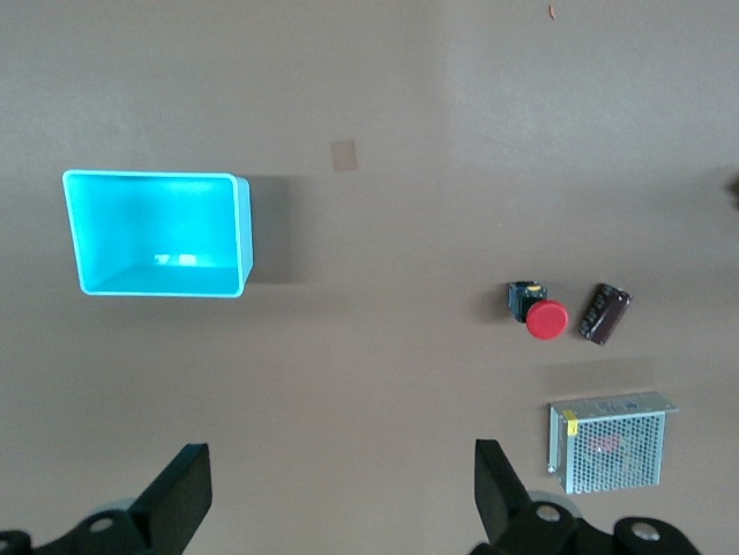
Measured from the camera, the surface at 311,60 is 40.9 centimetres away.
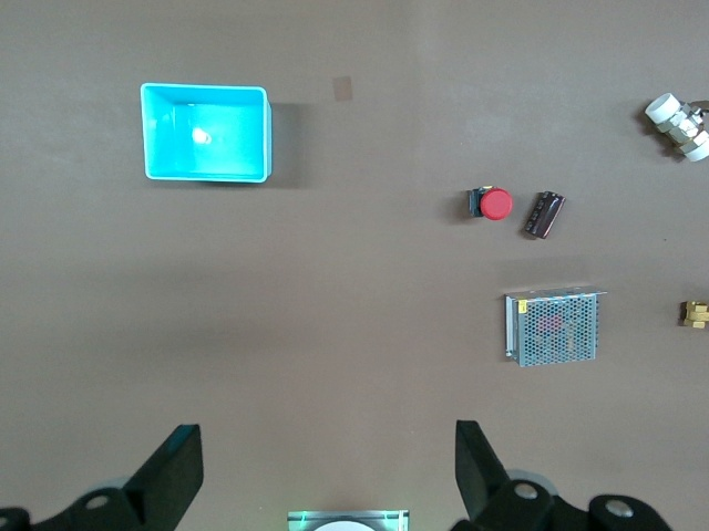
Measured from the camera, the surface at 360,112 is 56.2 centimetres away.
